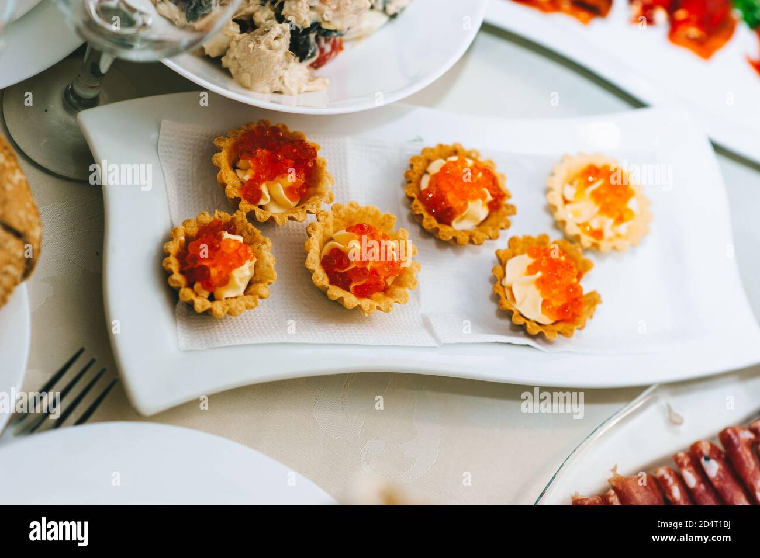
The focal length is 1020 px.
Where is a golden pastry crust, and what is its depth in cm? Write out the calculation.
Location: (235, 183)
Endpoints: (214, 154), (330, 203)
Apparent size = sqrt((330 - 214)^2 + (203 - 154)^2) = 126 px
True size: about 5.2 cm
Depth = focal length * true size / apparent size = 1020 * 5.2 / 126 = 42.1 cm
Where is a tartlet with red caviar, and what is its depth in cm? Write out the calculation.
Location: (273, 172)
Endpoints: (213, 142), (331, 202)
Apparent size = sqrt((331 - 213)^2 + (202 - 142)^2) = 132 px
True size: about 5.5 cm
Depth = focal length * true size / apparent size = 1020 * 5.5 / 132 = 42.5 cm
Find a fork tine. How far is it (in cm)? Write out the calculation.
Location: (62, 395)
Endpoints: (29, 433), (93, 358)
Apparent size = sqrt((93 - 29)^2 + (433 - 358)^2) = 99 px
True size: about 3.7 cm
Depth = focal length * true size / apparent size = 1020 * 3.7 / 99 = 38.1 cm
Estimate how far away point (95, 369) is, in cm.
38.2
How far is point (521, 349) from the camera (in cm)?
43.3
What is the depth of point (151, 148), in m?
0.412
